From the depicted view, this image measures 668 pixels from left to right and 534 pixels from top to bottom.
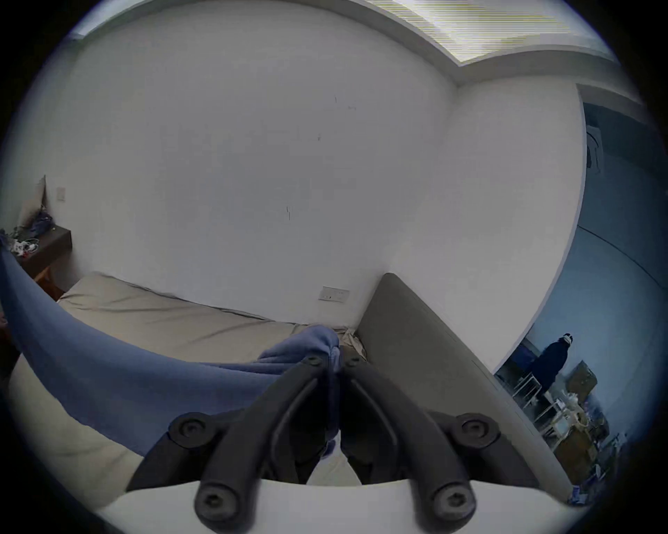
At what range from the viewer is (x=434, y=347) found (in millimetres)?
688

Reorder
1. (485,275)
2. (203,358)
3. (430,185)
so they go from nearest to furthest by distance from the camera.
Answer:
1. (485,275)
2. (203,358)
3. (430,185)

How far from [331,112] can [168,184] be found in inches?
33.30

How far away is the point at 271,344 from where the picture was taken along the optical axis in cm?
96.8

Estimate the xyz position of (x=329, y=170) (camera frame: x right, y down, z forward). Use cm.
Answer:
(-1.8, -45.4, 86.0)

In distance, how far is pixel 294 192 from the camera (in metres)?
0.868

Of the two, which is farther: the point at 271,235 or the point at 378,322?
the point at 378,322

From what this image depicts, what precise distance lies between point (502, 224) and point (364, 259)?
734 millimetres

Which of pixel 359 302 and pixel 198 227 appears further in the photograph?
pixel 359 302

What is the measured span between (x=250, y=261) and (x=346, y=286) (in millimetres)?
561

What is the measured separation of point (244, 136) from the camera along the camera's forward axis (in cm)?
69.5

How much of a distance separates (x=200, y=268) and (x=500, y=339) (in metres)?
1.367

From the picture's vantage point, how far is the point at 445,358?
0.620 meters

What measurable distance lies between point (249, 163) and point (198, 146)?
27.1 cm

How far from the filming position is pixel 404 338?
861 mm

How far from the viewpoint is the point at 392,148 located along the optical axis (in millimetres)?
869

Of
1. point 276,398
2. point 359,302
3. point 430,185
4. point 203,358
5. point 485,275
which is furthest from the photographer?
point 359,302

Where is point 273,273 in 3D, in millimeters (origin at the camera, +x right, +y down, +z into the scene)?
(-322, 29, 1020)

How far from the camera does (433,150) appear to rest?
35.74 inches

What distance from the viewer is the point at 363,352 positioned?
1.116 meters

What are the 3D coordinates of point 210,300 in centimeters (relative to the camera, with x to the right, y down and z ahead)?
(-71.0, 19.0, 99.2)

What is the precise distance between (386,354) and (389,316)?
20.4 cm
